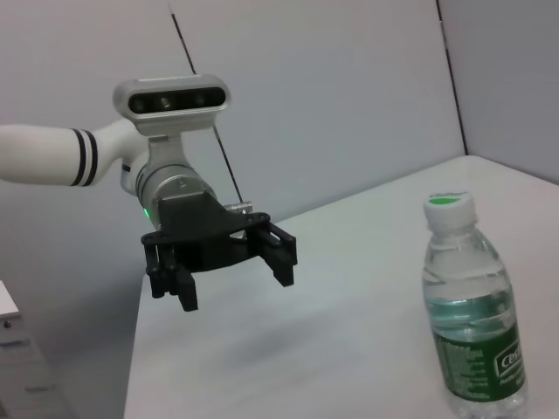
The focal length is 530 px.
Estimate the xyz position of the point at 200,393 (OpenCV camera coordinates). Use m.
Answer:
(-0.084, 0.182, 0.529)

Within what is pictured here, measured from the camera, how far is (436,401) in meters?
0.430

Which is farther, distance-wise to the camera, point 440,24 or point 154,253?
point 440,24

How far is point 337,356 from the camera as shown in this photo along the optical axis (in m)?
0.520

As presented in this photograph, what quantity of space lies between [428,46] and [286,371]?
0.597 m

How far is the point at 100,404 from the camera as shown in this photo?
3.107 ft

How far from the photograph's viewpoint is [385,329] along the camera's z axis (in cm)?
53.8

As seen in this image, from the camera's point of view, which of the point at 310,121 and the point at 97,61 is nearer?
the point at 97,61

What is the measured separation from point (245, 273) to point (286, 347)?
0.207 m

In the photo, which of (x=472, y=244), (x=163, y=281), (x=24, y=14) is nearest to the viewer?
(x=472, y=244)

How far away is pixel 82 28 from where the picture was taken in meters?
0.740

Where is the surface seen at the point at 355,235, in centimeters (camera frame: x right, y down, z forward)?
(10.1, 3.5, 76.0)

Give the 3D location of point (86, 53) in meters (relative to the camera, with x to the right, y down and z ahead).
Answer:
(-0.279, -0.222, 0.751)

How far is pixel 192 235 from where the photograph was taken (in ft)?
1.349

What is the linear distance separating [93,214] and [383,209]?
1.478 feet

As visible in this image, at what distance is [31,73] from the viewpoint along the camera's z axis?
744mm

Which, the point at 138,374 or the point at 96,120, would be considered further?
the point at 96,120

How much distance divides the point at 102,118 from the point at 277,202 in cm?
30.5

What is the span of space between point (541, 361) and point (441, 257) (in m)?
0.161

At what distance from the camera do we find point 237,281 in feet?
2.406

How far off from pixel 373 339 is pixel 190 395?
0.191 metres

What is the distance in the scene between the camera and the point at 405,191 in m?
0.859

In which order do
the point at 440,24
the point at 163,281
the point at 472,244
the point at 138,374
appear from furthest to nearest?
the point at 440,24, the point at 138,374, the point at 163,281, the point at 472,244
